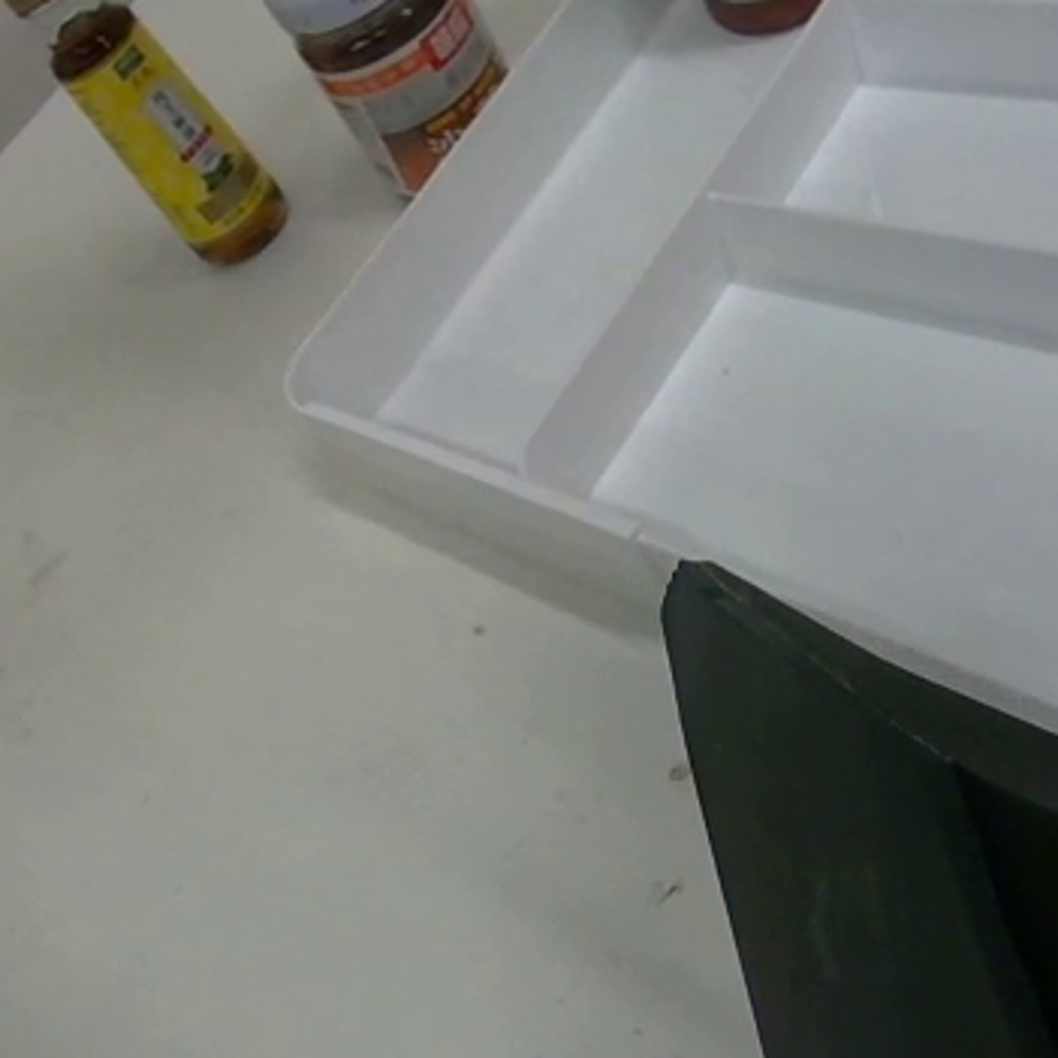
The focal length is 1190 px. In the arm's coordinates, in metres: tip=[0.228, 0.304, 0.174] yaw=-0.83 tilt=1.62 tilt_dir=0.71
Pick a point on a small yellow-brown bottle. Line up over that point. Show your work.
Small yellow-brown bottle: pixel (155, 103)
Spot straight below the gripper: (705, 968)
Offset right in the image ≈ -0.115 m
Offset up in the image ≈ 0.299 m
Image right, in the arm's axes = (cos(yaw), sin(yaw)) = (cos(-0.83), sin(-0.83)) = (0.675, -0.738)
Image up, in the arm's axes = (-sin(yaw), cos(yaw)) = (0.738, 0.675)
Move = offset right × image right + offset up × image up = -0.115 × (0.675, -0.738) + 0.299 × (0.738, 0.675) = (0.143, 0.287) m
New position = tip + move = (0.228, 0.304) + (0.143, 0.287) = (0.371, 0.591) m
Length of the move = √(0.143² + 0.287²) = 0.321 m
Lined up already (within 0.02 m)? 0.321 ≥ 0.02, so no
